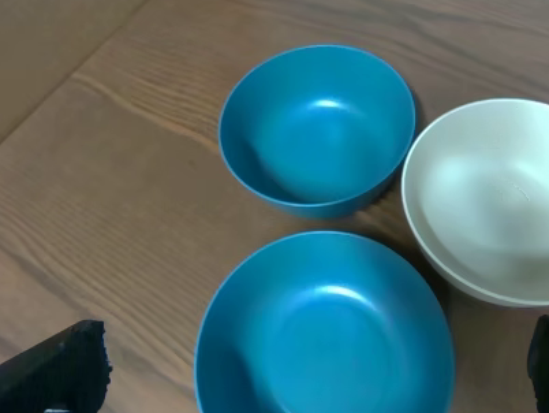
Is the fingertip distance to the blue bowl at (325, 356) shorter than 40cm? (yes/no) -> yes
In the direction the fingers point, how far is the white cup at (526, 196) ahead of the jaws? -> 27cm or so.
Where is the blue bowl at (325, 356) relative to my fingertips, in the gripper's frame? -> Move 1cm to the right, 19cm down and 18cm forward.
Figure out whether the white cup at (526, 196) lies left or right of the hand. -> I'm going with right.
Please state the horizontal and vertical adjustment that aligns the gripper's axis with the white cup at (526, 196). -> In the gripper's own frame, pointing the fingers straight at the white cup at (526, 196) calls for a shift of 19cm to the right and 11cm down.
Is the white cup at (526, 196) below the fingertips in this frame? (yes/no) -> No.
